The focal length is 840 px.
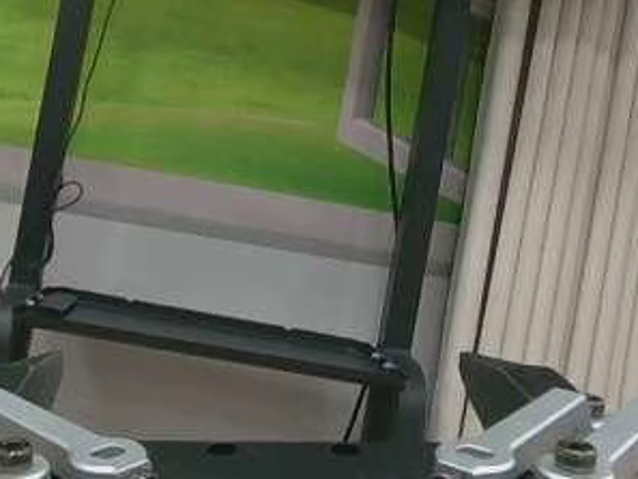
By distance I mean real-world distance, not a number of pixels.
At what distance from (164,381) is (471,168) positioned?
0.557m

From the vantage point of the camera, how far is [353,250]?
131.8cm

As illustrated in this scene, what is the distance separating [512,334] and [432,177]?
246 millimetres

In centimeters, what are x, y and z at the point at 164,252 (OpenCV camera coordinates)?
(-23.5, 1.9, 126.5)

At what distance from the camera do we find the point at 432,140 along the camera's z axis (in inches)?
46.99

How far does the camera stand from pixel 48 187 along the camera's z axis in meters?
1.107

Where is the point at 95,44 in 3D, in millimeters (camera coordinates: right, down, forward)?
(-334, -293, 1218)

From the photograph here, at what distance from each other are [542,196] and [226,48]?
1.663 feet

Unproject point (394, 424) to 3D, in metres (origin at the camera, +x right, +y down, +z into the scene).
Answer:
(0.090, 0.227, 1.078)

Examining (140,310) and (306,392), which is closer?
(140,310)

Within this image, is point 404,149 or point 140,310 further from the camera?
point 404,149

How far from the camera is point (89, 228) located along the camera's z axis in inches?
48.92

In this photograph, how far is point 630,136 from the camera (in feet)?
4.047

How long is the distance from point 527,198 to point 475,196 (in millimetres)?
70

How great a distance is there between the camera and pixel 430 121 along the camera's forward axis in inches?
47.09

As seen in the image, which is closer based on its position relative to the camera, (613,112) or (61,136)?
(61,136)

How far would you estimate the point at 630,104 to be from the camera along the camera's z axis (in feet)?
4.042

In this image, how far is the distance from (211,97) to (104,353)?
0.418 metres

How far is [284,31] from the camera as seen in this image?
4.182ft

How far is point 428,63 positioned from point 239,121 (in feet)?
0.957

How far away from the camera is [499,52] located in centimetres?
122.6
